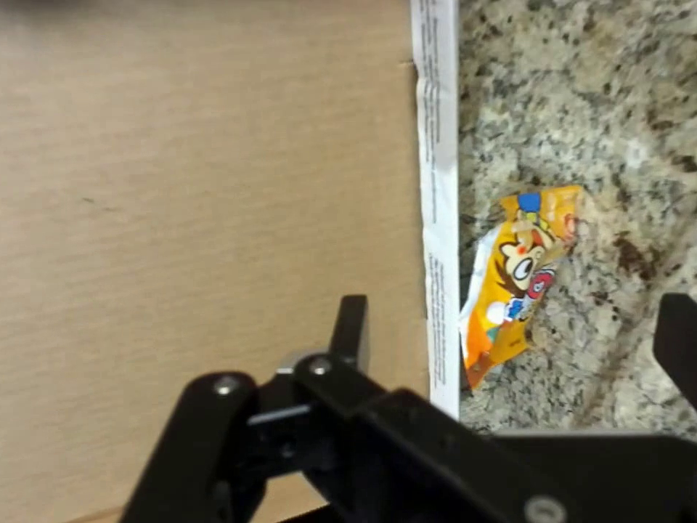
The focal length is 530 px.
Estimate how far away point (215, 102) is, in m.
0.223
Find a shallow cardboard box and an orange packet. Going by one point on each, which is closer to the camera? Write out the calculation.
Shallow cardboard box: pixel (239, 194), depth ≈ 24.6 cm
Orange packet: pixel (518, 280), depth ≈ 29.3 cm
Comparison: 24.6 < 29.3
Closer to the camera: shallow cardboard box
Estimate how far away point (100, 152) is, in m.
0.218
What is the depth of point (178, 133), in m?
0.224
